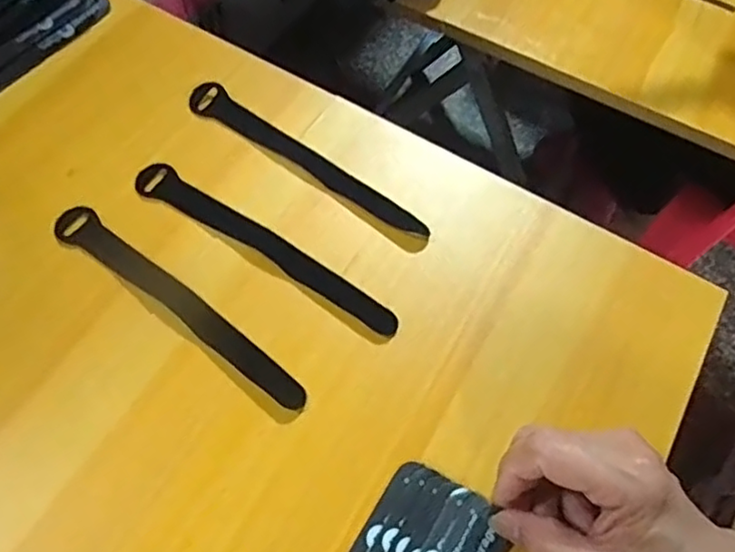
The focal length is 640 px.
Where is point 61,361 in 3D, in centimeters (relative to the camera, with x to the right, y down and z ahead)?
(-17.8, 5.0, 37.1)

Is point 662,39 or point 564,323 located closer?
point 564,323

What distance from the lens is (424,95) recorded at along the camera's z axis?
1.24m

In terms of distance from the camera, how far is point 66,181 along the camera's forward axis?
42.4 cm

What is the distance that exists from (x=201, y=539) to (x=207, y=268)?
0.514ft

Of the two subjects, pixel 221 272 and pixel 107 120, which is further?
pixel 107 120

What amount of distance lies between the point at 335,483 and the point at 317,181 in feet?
0.64

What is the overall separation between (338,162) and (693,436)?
785 millimetres

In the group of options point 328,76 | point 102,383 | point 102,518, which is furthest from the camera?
point 328,76

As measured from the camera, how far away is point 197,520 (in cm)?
33.1

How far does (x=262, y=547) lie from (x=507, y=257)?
0.23m

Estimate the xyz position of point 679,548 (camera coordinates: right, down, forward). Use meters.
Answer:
(0.132, 0.116, 0.270)

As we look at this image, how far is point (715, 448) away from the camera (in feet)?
3.08

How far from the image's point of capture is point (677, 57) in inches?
21.42

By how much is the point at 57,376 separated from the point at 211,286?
0.330ft

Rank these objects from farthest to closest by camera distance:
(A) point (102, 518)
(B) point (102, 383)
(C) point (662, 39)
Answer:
(C) point (662, 39) > (B) point (102, 383) > (A) point (102, 518)

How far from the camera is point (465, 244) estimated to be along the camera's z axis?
416 mm

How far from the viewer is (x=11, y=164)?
1.387ft

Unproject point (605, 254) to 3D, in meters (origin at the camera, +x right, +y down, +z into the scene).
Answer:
(0.154, -0.014, 0.413)

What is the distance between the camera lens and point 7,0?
0.45 m

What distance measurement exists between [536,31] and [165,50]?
31.9cm

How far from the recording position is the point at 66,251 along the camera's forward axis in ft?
1.30

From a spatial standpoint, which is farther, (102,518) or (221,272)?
(221,272)
